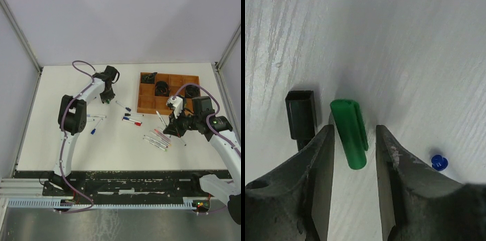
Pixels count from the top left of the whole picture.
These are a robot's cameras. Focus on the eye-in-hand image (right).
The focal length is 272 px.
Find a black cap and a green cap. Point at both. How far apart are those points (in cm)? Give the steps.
Black cap: pixel (302, 113), depth ≈ 13.5 cm
Green cap: pixel (348, 131), depth ≈ 14.3 cm
Offset across the image ≈ 2.5 cm
Depth offset = 14.3 - 13.5 = 0.8 cm
Distance = √(offset across the image² + depth offset²) = √(2.5² + 0.8²) = 2.6 cm
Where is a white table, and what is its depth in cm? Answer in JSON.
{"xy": [465, 34], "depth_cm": 13.0}
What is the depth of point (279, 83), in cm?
13.9
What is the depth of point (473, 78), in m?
0.140
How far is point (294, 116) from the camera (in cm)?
13.5
